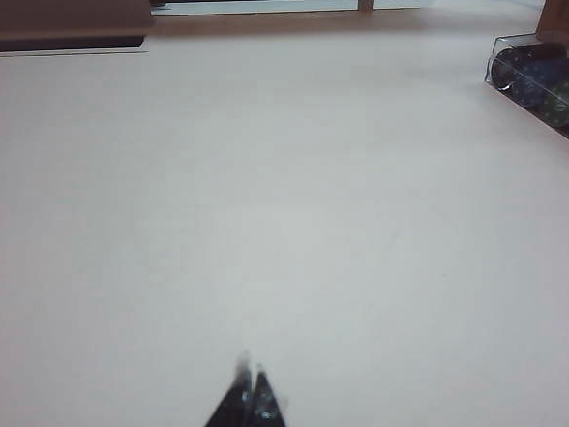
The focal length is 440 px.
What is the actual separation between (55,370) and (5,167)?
21.7cm

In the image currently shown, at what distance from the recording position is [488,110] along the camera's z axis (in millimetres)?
423

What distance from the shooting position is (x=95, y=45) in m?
0.592

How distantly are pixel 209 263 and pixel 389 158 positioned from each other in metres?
0.178

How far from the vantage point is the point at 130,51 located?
1.866 ft

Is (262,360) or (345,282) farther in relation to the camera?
(345,282)

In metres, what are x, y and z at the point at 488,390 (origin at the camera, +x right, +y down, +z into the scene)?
(0.096, 0.084, 0.207)

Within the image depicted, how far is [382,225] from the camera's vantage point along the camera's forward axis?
0.300 m

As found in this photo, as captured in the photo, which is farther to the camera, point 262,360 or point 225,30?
point 225,30

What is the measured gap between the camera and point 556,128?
388 mm

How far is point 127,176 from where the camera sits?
353mm

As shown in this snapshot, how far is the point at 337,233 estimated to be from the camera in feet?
0.966

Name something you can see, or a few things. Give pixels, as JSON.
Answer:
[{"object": "clear box", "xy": [550, 81]}]

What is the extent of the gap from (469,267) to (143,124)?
1.023ft

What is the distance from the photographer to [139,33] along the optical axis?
2.058ft

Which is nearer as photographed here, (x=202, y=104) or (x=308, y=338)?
(x=308, y=338)

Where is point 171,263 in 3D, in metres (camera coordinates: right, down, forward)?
(-0.070, 0.031, 0.277)

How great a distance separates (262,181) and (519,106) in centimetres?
27.1
